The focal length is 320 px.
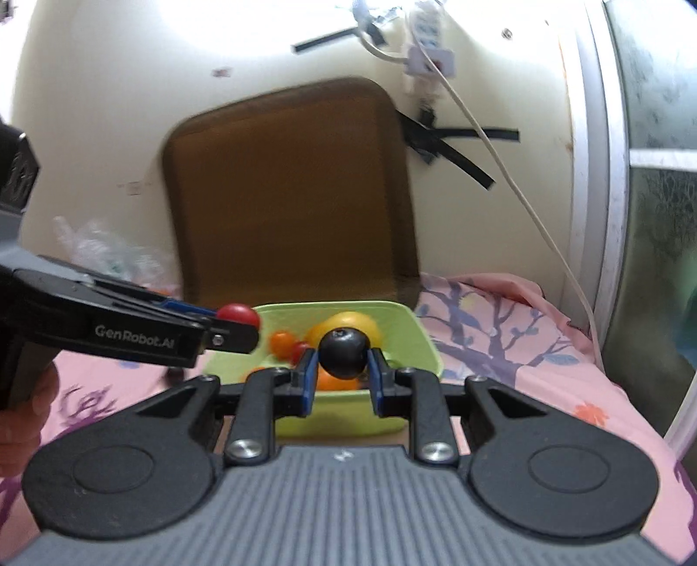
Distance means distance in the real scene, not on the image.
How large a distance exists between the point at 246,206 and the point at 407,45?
0.321 m

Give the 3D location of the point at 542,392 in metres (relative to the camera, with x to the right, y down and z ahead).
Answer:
(0.177, 0.100, 0.231)

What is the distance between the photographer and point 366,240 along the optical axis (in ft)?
1.478

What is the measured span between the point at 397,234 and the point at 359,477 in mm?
413

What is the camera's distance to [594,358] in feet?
0.942

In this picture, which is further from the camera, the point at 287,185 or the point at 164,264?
the point at 164,264

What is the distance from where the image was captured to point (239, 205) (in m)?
0.461

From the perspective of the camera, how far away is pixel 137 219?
50.7 centimetres

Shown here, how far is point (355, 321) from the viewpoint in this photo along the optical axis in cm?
26.6

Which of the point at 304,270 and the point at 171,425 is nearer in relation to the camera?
the point at 171,425

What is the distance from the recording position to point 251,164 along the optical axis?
44.1cm

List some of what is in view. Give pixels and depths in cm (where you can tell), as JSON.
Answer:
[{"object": "dark plum", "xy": [344, 346], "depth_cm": 13.5}, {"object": "red tomato", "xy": [238, 315]}, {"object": "brown mat", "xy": [288, 192], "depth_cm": 44.5}, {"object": "bowl", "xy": [417, 348], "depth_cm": 26.2}]

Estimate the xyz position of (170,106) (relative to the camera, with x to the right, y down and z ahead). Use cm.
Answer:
(-28.7, -29.2, 44.3)

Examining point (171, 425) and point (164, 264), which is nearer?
point (171, 425)

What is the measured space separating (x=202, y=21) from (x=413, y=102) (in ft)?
1.295

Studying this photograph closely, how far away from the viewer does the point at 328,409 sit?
0.193 metres

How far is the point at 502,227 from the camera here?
1.446 feet

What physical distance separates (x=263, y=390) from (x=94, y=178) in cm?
67.0
